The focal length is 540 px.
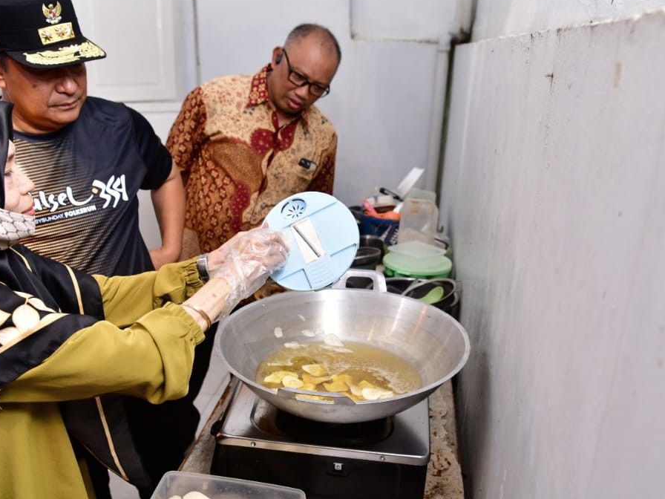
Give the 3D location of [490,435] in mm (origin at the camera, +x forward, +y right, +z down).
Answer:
(1090, 318, 375)

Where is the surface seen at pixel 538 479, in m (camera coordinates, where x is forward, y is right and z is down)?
(0.72, 0.27, 0.31)

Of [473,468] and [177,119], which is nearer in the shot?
[473,468]

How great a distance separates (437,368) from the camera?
1199 mm

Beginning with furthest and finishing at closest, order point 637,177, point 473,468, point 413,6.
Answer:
1. point 413,6
2. point 473,468
3. point 637,177

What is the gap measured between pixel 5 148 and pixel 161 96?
8.57ft

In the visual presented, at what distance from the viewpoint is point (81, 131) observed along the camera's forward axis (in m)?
1.63

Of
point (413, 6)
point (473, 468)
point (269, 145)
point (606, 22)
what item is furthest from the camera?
point (413, 6)

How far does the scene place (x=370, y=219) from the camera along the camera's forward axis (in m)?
2.61

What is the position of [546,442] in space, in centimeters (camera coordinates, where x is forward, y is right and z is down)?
(69, 28, 25)

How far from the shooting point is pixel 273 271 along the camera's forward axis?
1.32 m

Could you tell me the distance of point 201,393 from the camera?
2.92 meters

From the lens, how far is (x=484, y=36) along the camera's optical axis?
91.0 inches

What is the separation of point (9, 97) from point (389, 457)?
140cm

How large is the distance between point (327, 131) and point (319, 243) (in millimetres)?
1247

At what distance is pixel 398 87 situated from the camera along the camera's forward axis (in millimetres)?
3289

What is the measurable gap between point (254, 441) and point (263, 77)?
170 centimetres

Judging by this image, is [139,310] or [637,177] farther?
[139,310]

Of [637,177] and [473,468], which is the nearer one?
[637,177]

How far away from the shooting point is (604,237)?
543 millimetres

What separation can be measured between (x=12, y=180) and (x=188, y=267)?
47 cm

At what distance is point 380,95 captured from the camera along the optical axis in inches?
131

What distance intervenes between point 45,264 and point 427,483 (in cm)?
97
